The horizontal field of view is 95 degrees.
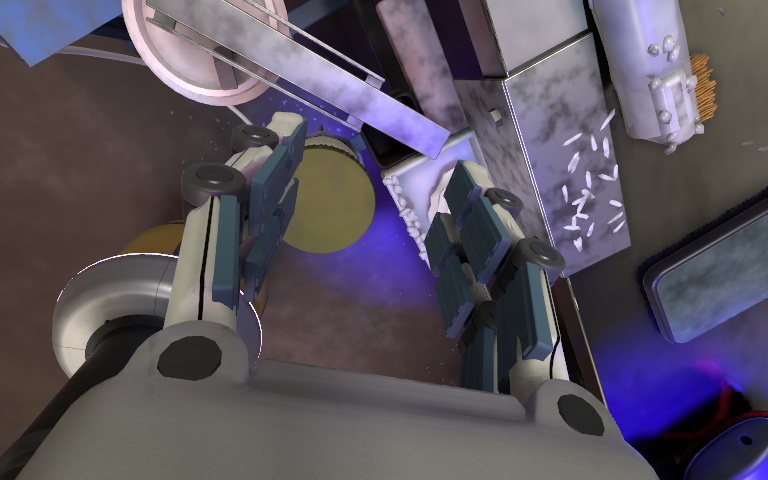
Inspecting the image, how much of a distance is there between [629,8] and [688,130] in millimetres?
64

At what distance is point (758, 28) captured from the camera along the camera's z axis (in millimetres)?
176

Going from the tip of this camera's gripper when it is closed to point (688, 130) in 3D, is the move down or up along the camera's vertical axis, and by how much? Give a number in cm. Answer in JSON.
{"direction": "up", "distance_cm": 3.7}

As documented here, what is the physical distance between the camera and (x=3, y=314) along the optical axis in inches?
38.49

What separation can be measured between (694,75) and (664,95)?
0.74 inches

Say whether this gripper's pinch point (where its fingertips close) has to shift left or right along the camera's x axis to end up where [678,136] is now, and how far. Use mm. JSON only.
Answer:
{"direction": "right", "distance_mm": 144}

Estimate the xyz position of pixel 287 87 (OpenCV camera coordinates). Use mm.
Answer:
(-231, -365, 837)

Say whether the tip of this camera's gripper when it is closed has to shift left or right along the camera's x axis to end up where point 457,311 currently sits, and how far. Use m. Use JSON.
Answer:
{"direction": "right", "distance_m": 0.032}

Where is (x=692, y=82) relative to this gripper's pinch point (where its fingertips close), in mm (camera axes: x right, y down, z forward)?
(141, -55, 6)

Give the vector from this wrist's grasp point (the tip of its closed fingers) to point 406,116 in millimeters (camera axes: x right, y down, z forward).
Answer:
(20, -66, 80)

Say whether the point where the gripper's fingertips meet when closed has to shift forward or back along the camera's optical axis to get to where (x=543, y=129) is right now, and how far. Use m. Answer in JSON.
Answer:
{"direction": "forward", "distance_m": 0.031}

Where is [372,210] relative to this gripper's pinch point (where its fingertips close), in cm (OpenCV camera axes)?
(-0.5, -1.1, 14.9)

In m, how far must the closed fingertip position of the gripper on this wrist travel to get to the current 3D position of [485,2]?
0.104

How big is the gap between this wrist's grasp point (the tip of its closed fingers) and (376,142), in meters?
0.142

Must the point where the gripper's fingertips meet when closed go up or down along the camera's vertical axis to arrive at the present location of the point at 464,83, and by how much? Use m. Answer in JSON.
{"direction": "up", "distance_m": 0.082}

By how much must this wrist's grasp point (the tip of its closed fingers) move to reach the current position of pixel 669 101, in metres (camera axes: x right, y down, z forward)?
(0.133, -0.048, 0.009)

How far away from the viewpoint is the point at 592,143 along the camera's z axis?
0.609 ft

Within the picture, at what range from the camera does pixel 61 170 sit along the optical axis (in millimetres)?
845

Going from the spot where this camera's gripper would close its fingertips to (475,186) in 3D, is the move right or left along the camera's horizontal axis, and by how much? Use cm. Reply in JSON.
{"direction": "right", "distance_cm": 4.0}

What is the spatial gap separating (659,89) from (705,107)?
3.4 cm
